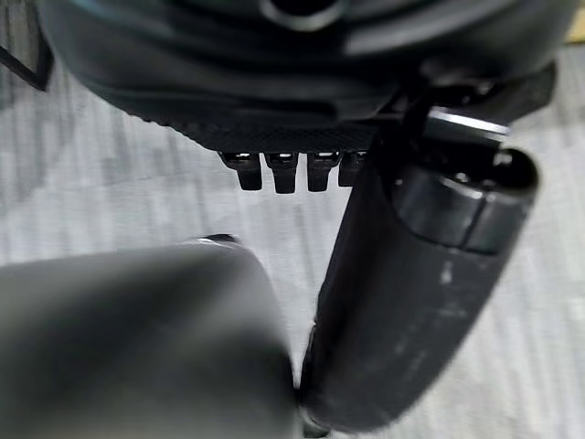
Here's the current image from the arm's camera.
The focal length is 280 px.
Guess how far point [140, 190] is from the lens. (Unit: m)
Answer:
Close to 0.636 m.
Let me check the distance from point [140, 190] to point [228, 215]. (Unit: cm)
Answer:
The distance is about 20.8 cm.
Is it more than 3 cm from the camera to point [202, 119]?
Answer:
yes
